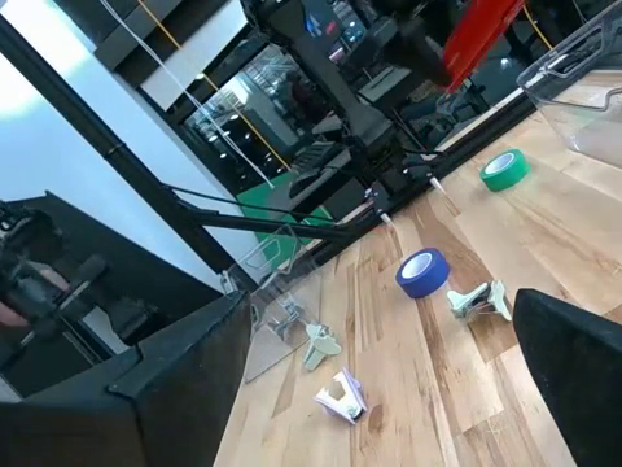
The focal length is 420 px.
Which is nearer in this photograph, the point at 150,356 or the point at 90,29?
the point at 150,356

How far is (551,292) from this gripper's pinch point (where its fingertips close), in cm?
29.5

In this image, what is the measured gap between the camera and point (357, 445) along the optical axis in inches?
14.38

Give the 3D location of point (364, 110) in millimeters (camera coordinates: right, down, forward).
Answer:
(91, -203, 695)

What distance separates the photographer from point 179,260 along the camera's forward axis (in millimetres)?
3507

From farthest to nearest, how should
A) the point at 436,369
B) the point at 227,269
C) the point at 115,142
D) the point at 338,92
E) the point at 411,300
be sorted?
the point at 227,269, the point at 115,142, the point at 338,92, the point at 411,300, the point at 436,369

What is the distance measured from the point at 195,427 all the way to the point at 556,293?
340mm

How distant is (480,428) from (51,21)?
4125mm

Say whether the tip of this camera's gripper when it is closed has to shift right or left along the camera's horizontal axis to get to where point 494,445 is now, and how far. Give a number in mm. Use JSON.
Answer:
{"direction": "right", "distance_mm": 102}

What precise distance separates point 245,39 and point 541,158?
134.30 inches

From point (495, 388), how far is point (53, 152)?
356.7cm

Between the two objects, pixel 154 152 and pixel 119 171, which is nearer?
pixel 119 171

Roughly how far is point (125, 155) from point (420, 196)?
51.8cm

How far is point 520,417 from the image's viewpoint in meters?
0.273

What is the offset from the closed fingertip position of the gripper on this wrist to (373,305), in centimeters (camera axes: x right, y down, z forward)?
(6.2, 7.5, 43.6)

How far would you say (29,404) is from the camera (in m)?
0.045

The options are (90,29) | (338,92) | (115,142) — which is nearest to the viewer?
(338,92)

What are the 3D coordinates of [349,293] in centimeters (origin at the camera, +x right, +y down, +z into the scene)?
(5.8, 8.9, 62.2)

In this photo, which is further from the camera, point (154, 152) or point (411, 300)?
point (154, 152)

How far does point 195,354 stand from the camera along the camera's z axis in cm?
7.8

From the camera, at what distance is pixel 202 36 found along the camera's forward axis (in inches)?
136.90

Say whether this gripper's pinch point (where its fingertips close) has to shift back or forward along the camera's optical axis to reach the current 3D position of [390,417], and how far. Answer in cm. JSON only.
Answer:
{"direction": "forward", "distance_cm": 25.4}

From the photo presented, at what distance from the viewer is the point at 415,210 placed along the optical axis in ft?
2.301

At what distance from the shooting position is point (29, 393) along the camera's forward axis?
2688 mm

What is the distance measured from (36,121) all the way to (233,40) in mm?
1559

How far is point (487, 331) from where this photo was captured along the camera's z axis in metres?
0.357

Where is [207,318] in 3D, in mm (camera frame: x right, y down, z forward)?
(-21, 18, 90)
